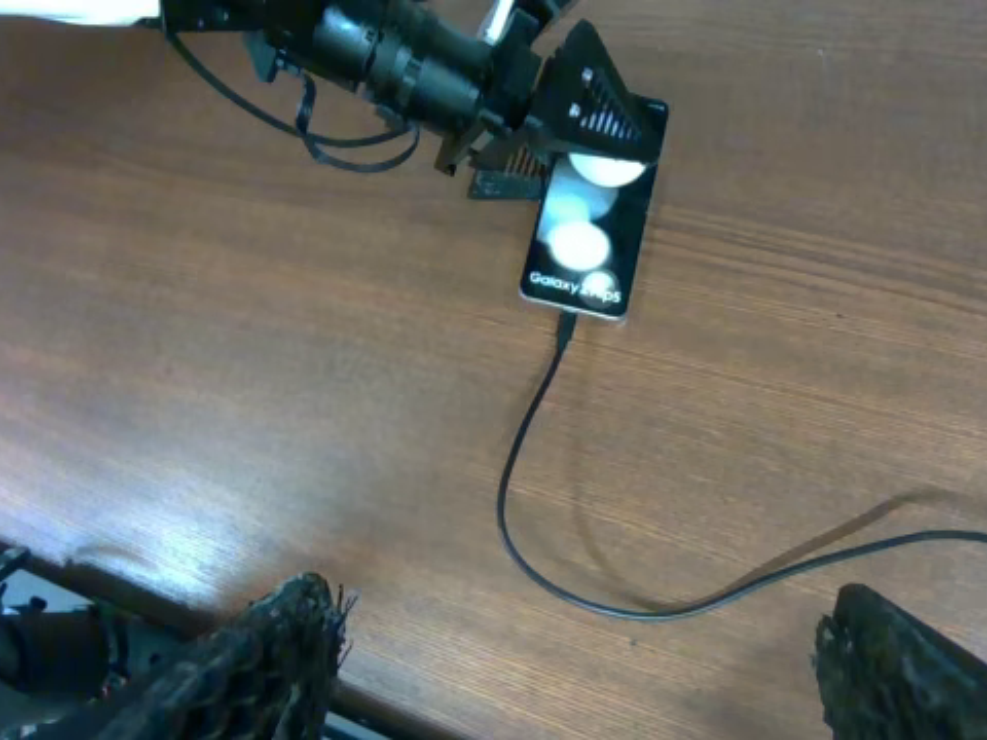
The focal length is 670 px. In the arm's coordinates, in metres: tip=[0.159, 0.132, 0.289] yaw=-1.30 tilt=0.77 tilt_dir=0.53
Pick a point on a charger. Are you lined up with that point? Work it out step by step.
Charger: at (566, 327)
Spot straight below the gripper: (714, 591)
Gap right in the picture ≈ -0.087 m
Gap up in the picture ≈ 0.163 m
Picture right, in the arm's axes = (cos(yaw), sin(yaw)) = (cos(-1.30), sin(-1.30)) = (0.267, -0.964)
Picture up, in the arm's axes = (-sin(yaw), cos(yaw)) = (0.964, 0.267)
Move = gap right × picture right + gap up × picture up = -0.087 × (0.267, -0.964) + 0.163 × (0.964, 0.267) = (0.134, 0.127) m
New position = tip + move = (0.159, 0.132) + (0.134, 0.127) = (0.293, 0.259) m
Length of the move = √(0.134² + 0.127²) = 0.185 m
Lined up (within 0.02 m)? 0.185 ≥ 0.02, so no
